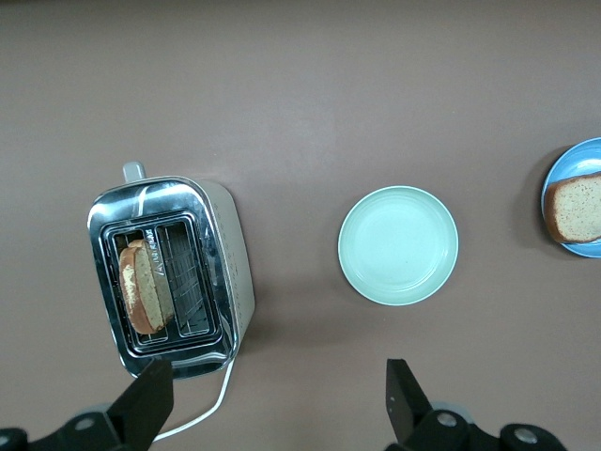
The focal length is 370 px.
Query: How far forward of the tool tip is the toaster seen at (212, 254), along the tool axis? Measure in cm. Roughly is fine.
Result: 27 cm.
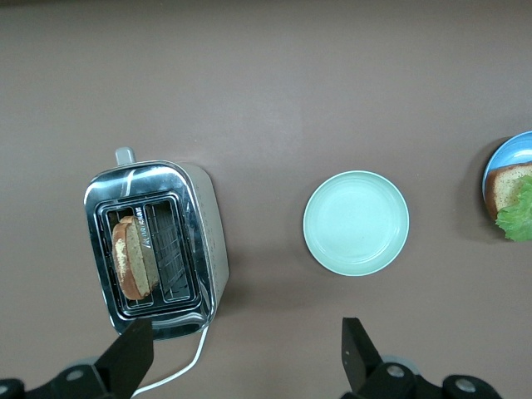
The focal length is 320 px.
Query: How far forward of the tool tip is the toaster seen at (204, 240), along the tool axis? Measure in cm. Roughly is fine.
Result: 28 cm.
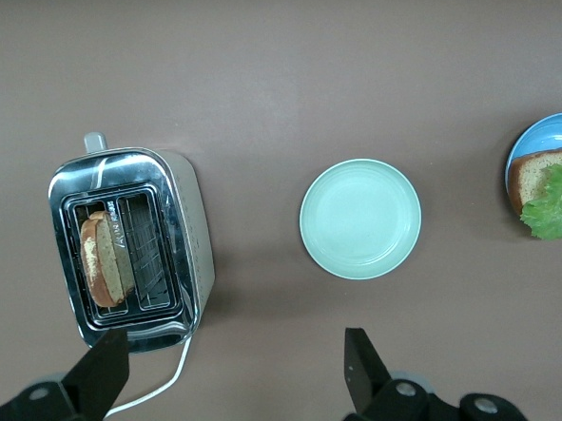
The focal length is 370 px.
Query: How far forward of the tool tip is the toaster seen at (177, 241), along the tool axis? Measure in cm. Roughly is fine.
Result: 27 cm.
